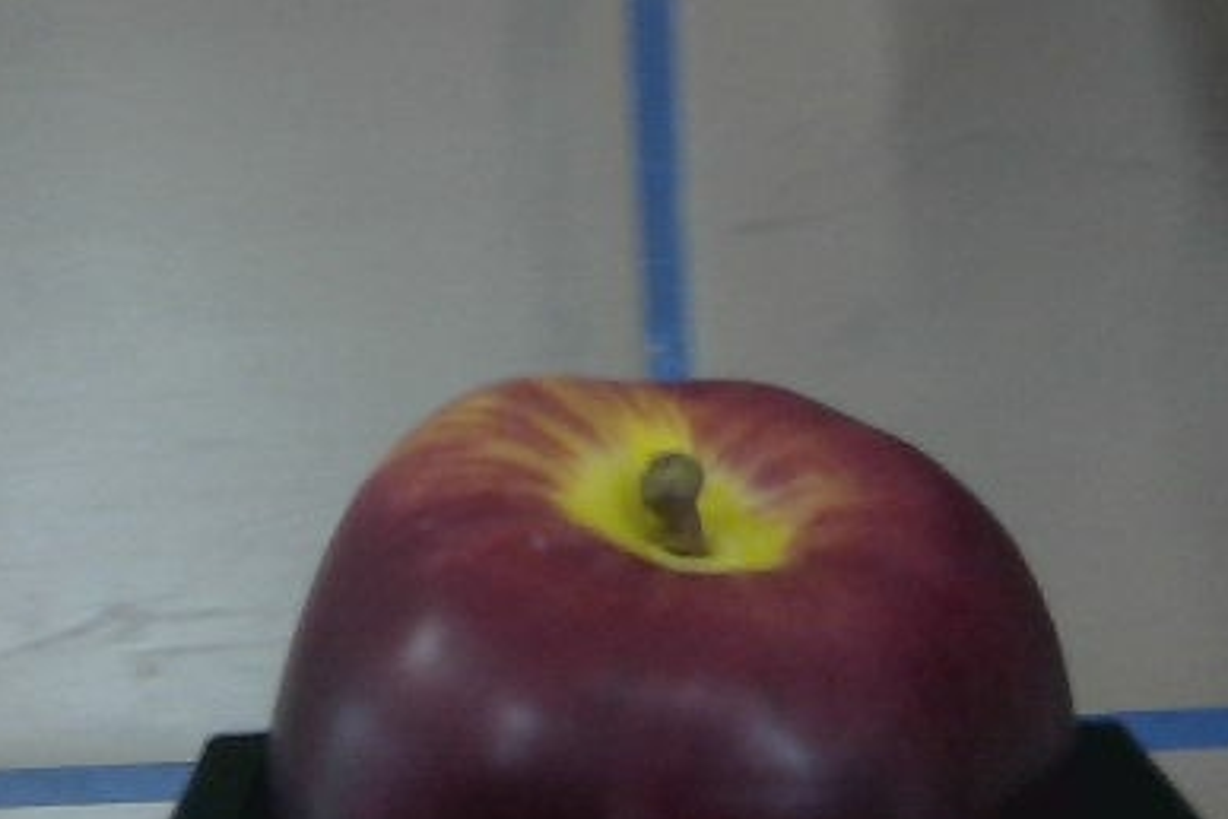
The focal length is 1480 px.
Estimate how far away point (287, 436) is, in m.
0.321
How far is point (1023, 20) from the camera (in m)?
0.293
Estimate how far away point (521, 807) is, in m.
0.122
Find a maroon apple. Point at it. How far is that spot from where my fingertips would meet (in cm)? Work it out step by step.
Where the fingertips would meet: pixel (657, 782), depth ~ 16.0 cm
Maroon apple: pixel (674, 709), depth ~ 12.4 cm
Forward = object depth - fingertip depth = 12.4 - 16.0 = -3.6 cm
Right of the fingertips ~ -0.1 cm
Down from the fingertips ~ -1.9 cm
Total distance = sqrt(forward**2 + right**2 + down**2) = sqrt((-3.6)**2 + (-0.1)**2 + (-1.9)**2) = 4.1 cm
